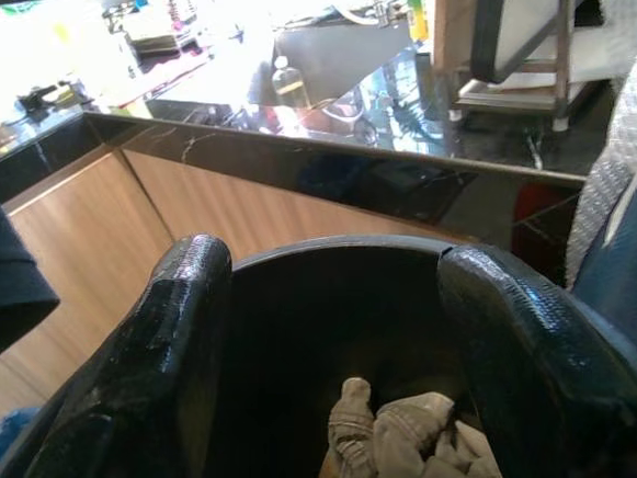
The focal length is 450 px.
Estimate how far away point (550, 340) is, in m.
0.06
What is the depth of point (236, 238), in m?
0.99
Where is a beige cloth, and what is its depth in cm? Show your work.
Pixel: (393, 434)
Edge pixels: (328, 428), (474, 428)
Apparent span = 474 - 328 = 146 px
Actual span ~ 10.1 cm
Distance = focal length * actual span / apparent span = 450 * 10.1 / 146 = 31.1 cm
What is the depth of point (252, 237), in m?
0.93
